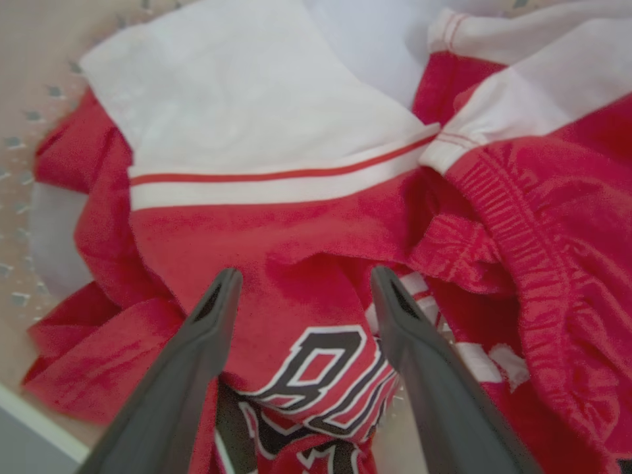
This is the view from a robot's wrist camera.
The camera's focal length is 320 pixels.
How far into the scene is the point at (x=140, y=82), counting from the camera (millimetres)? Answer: 139
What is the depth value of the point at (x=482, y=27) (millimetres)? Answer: 167
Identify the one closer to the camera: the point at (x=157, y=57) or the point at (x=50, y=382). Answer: point at (x=50, y=382)
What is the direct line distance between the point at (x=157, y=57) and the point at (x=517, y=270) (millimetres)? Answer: 170
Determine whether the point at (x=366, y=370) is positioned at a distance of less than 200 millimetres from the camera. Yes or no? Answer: yes
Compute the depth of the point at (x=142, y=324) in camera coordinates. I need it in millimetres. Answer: 112
